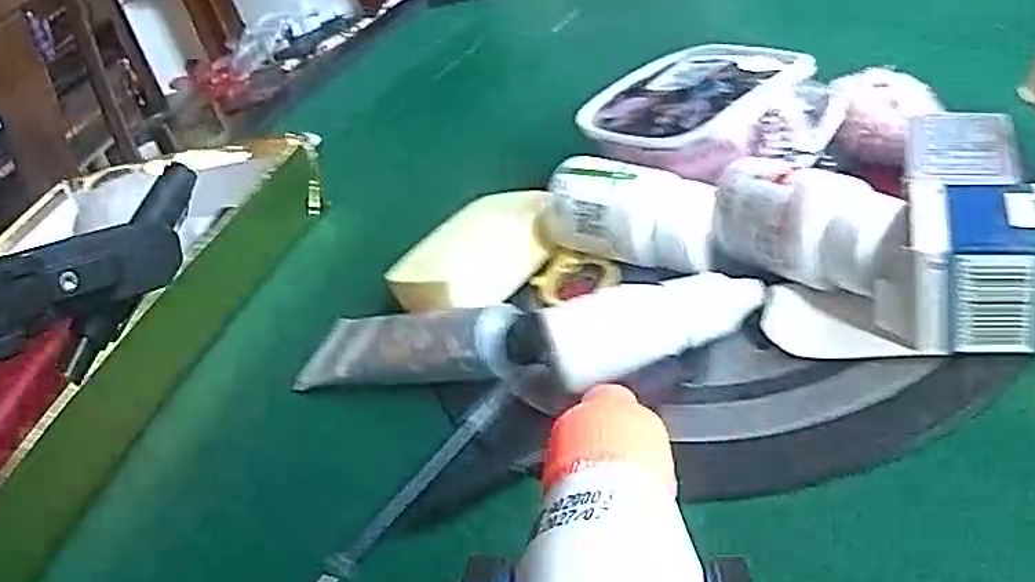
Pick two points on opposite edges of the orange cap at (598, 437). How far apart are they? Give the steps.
True span: about 1.9 cm
Edges: (550, 435), (669, 440)
Span in pixels = sqrt((669 - 550)^2 + (440 - 435)^2) = 119 px
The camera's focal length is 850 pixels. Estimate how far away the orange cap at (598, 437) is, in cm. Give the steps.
Distance from the camera = focal length * true span / span in pixels = 850 * 1.9 / 119 = 13.6 cm
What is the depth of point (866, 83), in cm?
29.8
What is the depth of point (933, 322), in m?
0.22
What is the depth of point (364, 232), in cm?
39.5
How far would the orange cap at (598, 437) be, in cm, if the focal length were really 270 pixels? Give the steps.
Distance from the camera = focal length * true span / span in pixels = 270 * 1.9 / 119 = 4.3 cm
